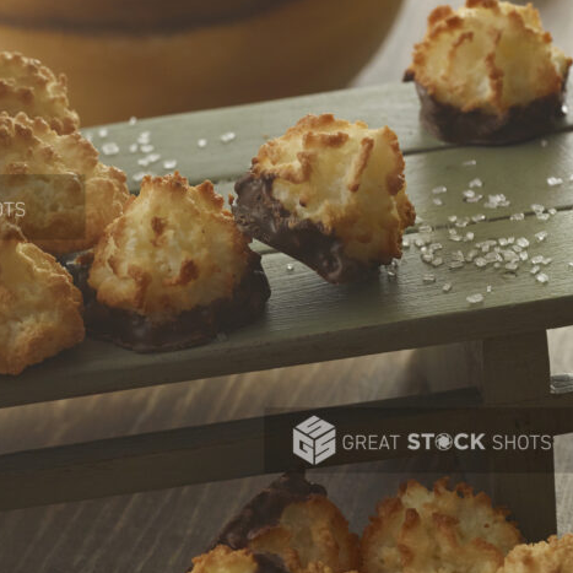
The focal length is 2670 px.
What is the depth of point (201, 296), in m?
0.588
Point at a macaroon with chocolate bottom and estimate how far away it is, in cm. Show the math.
Position in the image: (169, 270)
Endpoints: (85, 301), (248, 242)
Span in pixels = sqrt((248 - 85)^2 + (301 - 242)^2) = 173 px
True span ≈ 3.8 cm
Distance from the camera = focal length * true span / span in pixels = 2670 * 3.8 / 173 = 58.6 cm
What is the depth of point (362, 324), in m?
0.585
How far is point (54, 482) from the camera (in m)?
0.612
